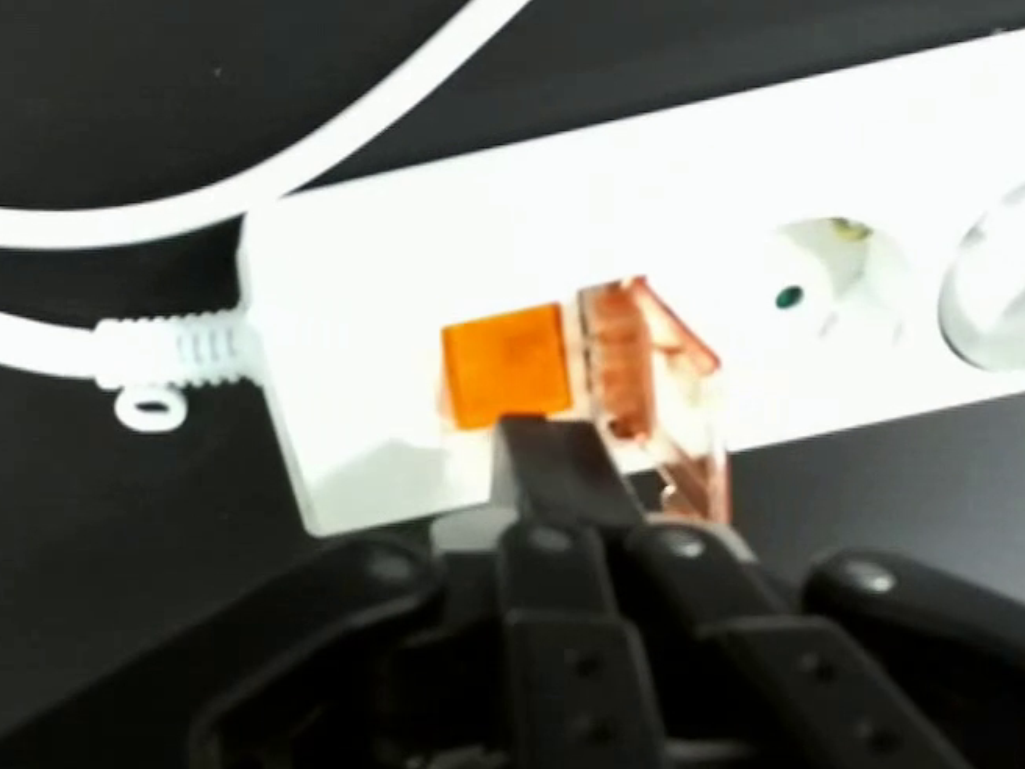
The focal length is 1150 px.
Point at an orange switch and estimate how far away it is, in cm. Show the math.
Pixel: (508, 347)
Edges: (446, 380), (565, 356)
Apparent size = sqrt((565 - 446)**2 + (380 - 356)**2) = 121 px
Real size ~ 2.0 cm
Distance = focal length * real size / apparent size = 1150 * 2.0 / 121 = 19.0 cm
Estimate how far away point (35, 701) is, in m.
0.270
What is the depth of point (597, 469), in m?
0.150
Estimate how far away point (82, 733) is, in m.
0.094
